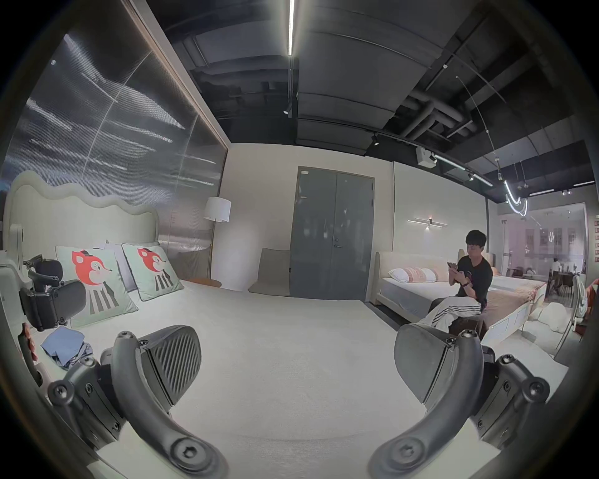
distance from camera to pixel (239, 236) ... 9.5 ft
direct distance pixel (203, 117)–pixel (309, 96) ... 4.9 ft
pixel (325, 170) depth estimate ... 10.0 ft
depth of pixel (265, 147) ... 9.9 ft
spatial distance pixel (265, 147) to pixel (315, 259) ... 7.4 ft
distance from camera to pixel (416, 135) ... 9.1 ft
distance camera to pixel (203, 117) ... 6.2 ft
camera range to pixel (309, 96) ... 5.8 ft
